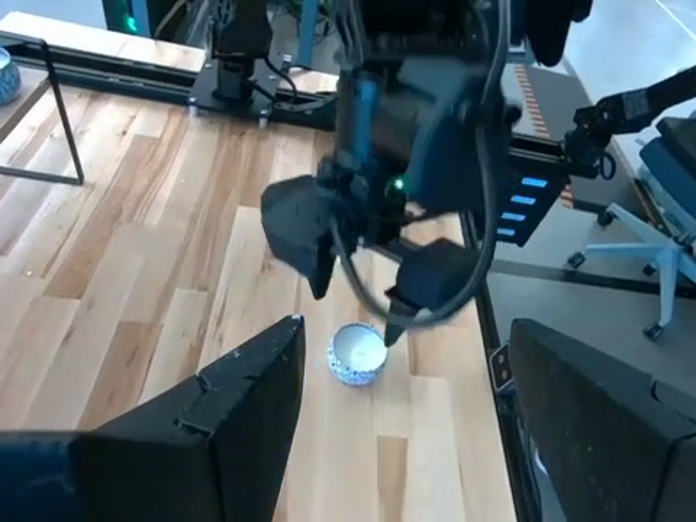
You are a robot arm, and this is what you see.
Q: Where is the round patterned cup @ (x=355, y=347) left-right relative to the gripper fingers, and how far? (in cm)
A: My estimate is 2.3 cm left.
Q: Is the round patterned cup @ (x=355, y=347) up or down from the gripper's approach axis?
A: It's down in the gripper's frame.
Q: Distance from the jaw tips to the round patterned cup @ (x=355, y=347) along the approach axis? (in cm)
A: About 34.0 cm.
